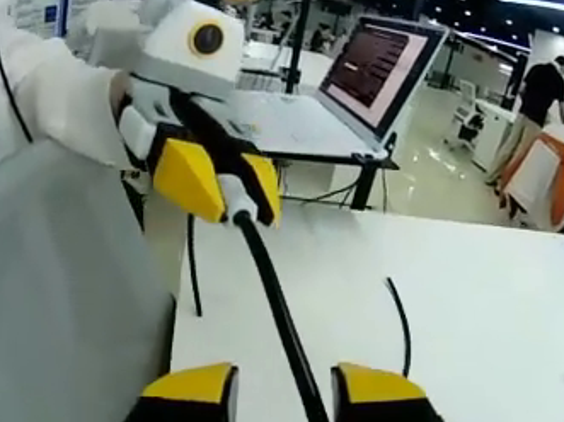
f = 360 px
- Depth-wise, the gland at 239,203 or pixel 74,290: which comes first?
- The gland at 239,203.
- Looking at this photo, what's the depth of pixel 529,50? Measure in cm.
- 431cm.
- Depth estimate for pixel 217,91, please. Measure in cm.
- 23cm.
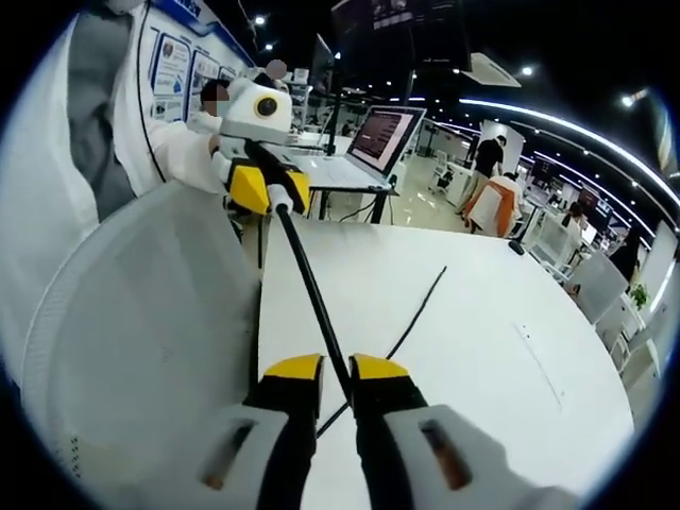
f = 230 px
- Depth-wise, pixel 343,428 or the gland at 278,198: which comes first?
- The gland at 278,198.
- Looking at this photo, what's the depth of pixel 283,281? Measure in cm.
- 43cm.
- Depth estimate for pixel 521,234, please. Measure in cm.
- 213cm.
